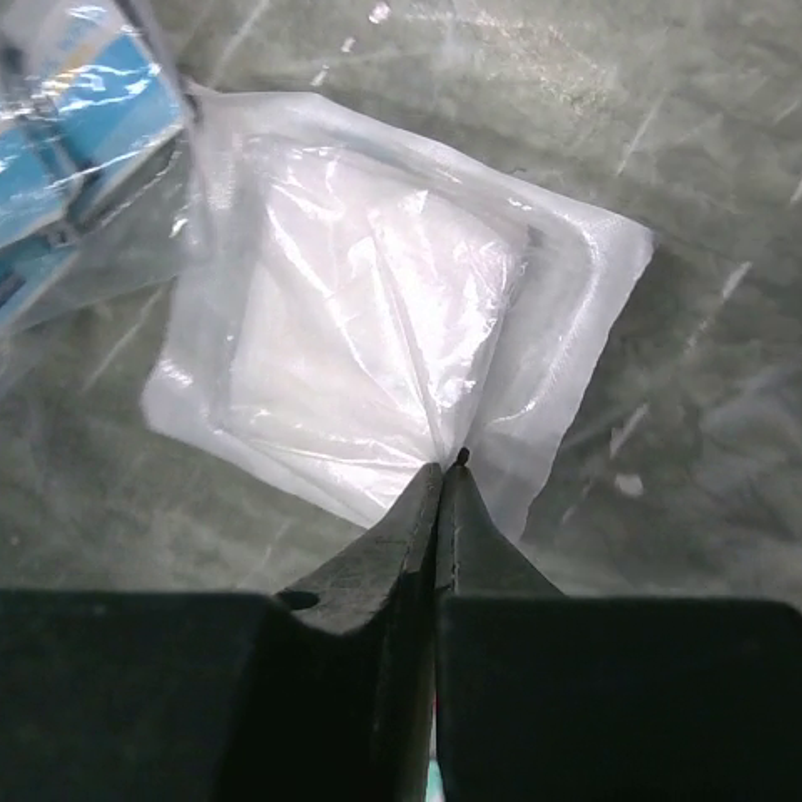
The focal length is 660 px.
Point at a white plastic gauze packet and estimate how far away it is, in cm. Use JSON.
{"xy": [398, 304], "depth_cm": 15.0}
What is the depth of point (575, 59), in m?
0.142
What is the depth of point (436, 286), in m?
0.147
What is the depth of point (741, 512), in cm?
16.5
